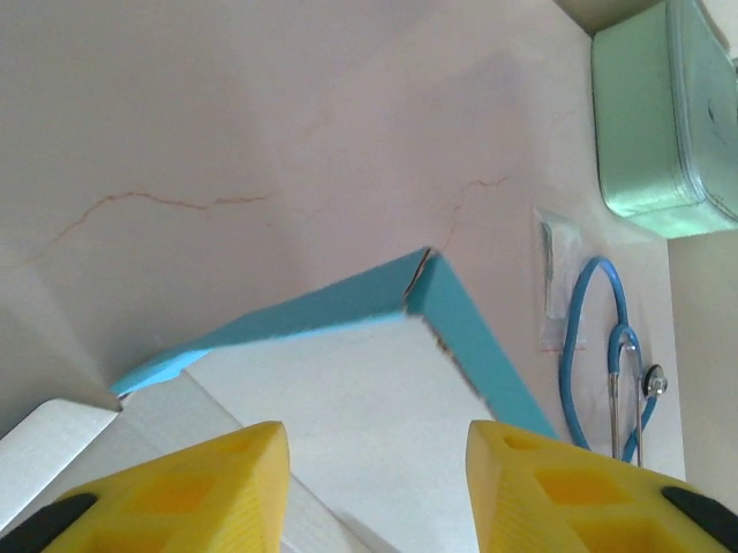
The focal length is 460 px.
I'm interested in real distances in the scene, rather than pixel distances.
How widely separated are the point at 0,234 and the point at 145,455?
0.318ft

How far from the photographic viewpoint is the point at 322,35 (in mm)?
259

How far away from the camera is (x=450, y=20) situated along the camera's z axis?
1.128 ft

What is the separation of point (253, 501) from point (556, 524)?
4.4 centimetres

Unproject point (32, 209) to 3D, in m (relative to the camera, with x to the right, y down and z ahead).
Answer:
(-0.121, -0.024, 0.162)

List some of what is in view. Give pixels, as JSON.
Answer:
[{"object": "white inner panel", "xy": [346, 392]}]

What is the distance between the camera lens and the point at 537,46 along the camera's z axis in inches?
17.11

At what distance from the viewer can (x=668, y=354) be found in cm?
59.8

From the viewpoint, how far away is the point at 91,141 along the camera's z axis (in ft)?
0.578

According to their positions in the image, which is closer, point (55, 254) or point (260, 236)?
point (55, 254)

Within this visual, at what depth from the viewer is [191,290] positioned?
19.7cm

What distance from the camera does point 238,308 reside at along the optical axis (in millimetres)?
210

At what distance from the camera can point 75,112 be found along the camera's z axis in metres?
0.173

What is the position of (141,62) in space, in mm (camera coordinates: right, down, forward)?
(-97, -91, 191)

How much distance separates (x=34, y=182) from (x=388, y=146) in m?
0.187

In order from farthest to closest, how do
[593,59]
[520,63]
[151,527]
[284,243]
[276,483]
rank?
[593,59] → [520,63] → [284,243] → [276,483] → [151,527]

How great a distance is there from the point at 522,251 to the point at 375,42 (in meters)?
0.202

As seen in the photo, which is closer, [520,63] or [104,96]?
[104,96]
